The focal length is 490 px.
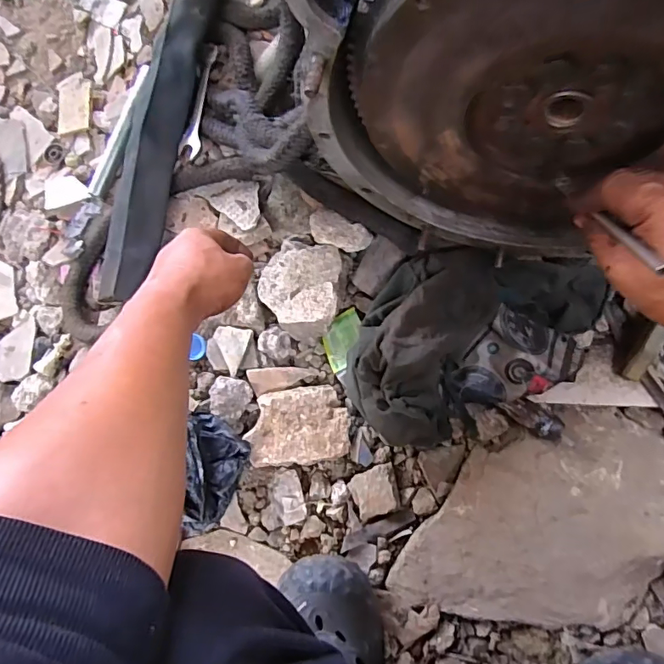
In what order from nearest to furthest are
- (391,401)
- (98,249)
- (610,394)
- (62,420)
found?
(62,420) < (391,401) < (610,394) < (98,249)

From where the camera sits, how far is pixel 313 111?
0.350 m

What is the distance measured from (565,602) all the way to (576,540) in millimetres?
64

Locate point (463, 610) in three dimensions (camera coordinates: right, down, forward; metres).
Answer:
(0.140, 0.298, 0.520)

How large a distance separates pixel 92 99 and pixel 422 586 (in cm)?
72.5

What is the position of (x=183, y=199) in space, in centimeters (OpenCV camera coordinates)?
(-18.9, -16.9, 62.2)

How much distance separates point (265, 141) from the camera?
1.636 feet

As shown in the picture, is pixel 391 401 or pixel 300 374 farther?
pixel 300 374

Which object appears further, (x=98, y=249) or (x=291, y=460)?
(x=98, y=249)

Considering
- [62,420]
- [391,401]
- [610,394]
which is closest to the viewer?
[62,420]

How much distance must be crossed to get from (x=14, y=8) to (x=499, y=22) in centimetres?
75.8

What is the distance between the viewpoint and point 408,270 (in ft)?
1.715

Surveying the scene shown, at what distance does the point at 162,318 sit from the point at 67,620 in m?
0.165

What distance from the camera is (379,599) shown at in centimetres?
53.7

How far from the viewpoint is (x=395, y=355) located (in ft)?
1.545

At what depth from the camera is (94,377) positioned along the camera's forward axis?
236mm

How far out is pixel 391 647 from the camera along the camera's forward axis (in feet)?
1.730

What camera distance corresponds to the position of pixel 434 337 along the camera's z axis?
48.7 centimetres

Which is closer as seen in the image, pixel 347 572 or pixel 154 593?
pixel 154 593

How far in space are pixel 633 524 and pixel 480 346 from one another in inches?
9.38

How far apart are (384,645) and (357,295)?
0.393 meters

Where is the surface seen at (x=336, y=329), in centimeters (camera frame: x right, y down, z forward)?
(0.6, -0.3, 59.6)

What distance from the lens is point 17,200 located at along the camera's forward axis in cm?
66.4
